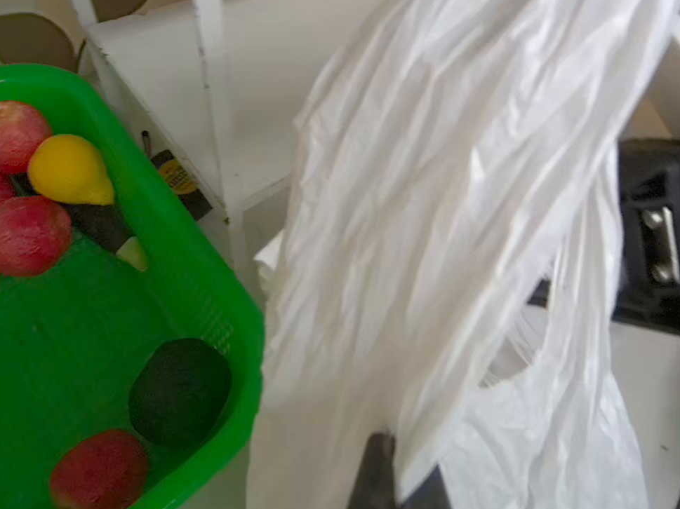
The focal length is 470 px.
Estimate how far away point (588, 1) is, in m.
0.08
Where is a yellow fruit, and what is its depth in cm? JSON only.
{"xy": [67, 172], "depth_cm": 37.5}
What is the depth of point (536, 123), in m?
0.08
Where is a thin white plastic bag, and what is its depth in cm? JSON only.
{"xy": [432, 78], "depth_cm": 8.9}
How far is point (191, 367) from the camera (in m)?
0.33
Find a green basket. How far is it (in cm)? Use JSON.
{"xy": [20, 362], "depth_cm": 36.2}
